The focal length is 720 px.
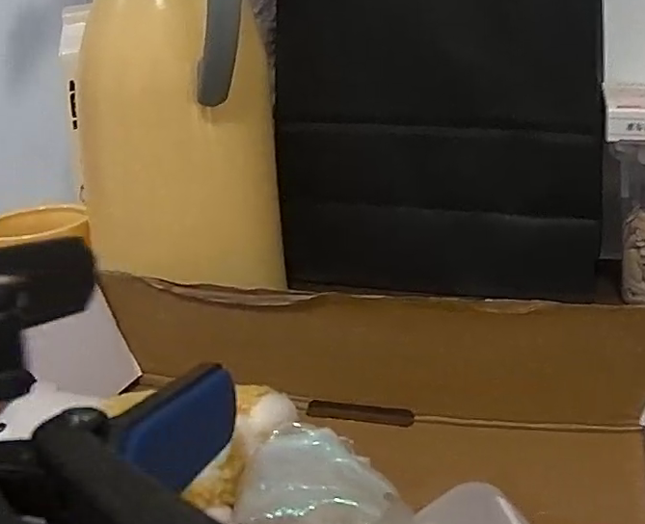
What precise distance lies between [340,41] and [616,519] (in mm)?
392

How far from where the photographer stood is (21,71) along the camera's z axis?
0.812 metres

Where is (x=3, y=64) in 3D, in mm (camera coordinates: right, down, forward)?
(-414, -235, 823)

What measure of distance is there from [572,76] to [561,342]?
0.215 metres

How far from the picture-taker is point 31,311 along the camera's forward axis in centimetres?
15.2

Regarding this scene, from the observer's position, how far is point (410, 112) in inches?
20.35

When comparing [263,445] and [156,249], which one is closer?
[263,445]

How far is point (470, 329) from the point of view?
0.340 meters

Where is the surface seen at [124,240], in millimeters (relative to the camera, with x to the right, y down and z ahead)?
(-132, -13, 466)

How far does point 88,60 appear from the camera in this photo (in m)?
0.449

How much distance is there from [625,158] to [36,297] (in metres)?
0.403

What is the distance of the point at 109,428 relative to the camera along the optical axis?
101mm

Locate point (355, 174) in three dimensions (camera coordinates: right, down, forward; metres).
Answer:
(0.025, -0.066, 0.547)

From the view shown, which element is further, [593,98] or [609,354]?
[593,98]

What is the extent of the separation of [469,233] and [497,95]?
103 mm

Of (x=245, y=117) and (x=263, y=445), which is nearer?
(x=263, y=445)

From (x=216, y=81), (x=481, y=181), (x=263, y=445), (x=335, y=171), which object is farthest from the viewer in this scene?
(x=335, y=171)

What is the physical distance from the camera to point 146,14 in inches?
16.70

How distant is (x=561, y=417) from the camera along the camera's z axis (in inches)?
13.35

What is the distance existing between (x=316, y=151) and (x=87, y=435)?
1.570 ft

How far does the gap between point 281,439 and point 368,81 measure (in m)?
0.341

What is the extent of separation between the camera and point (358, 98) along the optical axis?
0.532 metres

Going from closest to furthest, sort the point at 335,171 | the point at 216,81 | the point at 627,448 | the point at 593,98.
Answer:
the point at 627,448 < the point at 216,81 < the point at 593,98 < the point at 335,171
